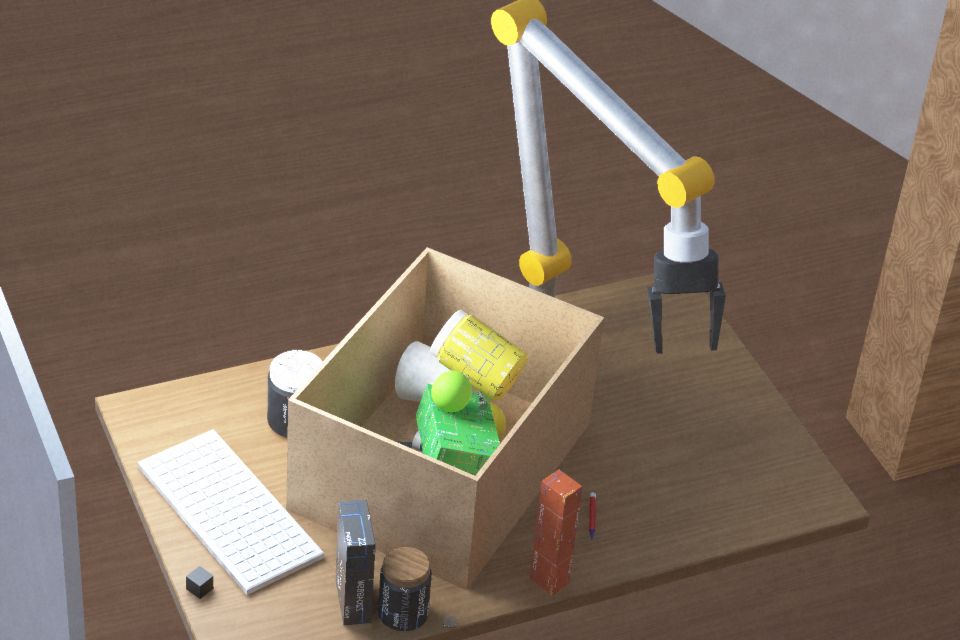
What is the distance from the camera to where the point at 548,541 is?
3.113 meters

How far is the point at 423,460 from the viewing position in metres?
3.050

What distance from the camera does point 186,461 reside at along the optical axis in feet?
10.809

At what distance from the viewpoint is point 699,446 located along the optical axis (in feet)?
11.222

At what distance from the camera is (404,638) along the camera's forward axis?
308.9 cm

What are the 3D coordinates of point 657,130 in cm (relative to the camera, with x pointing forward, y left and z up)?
(564.9, -45.0, 48.0)

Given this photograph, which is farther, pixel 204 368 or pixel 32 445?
pixel 204 368

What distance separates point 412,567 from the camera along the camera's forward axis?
9.998 feet

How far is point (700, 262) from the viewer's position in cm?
324.0

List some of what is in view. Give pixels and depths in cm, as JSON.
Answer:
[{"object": "box", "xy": [355, 562], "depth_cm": 301.7}, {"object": "pen", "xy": [592, 514], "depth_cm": 328.3}]

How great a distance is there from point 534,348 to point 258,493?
0.477m

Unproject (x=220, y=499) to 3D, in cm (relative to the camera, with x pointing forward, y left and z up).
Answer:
(324.1, 37.7, -26.1)

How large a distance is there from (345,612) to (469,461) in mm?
280

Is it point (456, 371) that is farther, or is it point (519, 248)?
point (519, 248)

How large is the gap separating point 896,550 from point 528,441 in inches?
65.16

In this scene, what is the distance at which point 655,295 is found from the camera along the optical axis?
3.275 m

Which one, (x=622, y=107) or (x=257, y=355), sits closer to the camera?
(x=622, y=107)

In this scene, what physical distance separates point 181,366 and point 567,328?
1719mm
